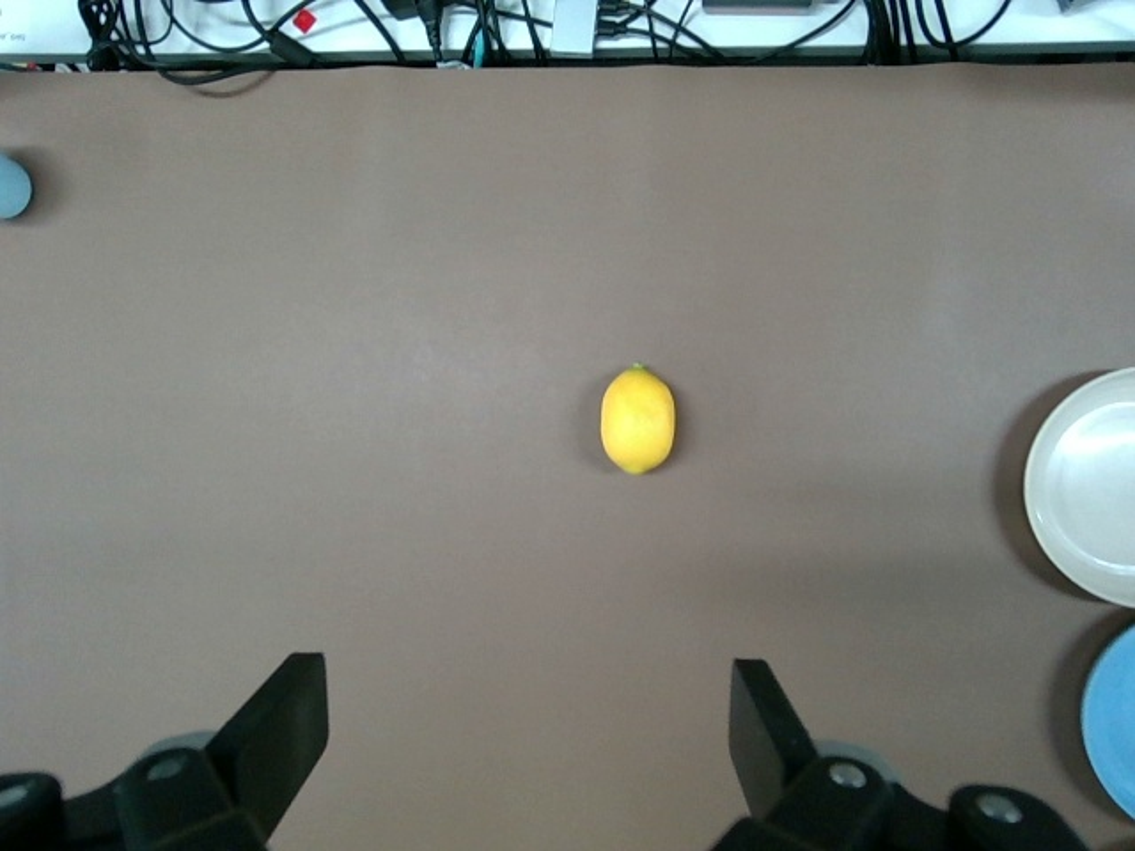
Assuming the camera doesn't move, which way should the plate seen at (1082, 456) be pushed sideways so it sits in the horizontal centre of the image? Answer in JSON.
Answer: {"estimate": "left"}
In the camera view, which way is the lemon seen at (635, 421) from the plate seen at (1082, 456): left or right? Answer in JSON.
Answer: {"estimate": "left"}
Does the lemon seen at (635, 421) measure less than 12 centimeters in width? Answer in JSON.
Answer: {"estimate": true}
